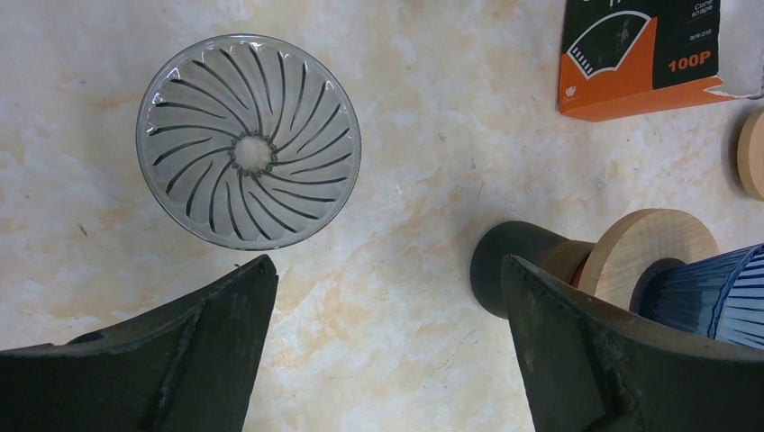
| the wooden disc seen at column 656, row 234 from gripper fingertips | 17.4 centimeters |
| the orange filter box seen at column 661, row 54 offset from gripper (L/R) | right 20.2 centimeters |
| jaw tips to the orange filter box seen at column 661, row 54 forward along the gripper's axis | 19.4 centimeters |
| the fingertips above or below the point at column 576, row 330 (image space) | above |
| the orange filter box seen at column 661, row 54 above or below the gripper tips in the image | above |
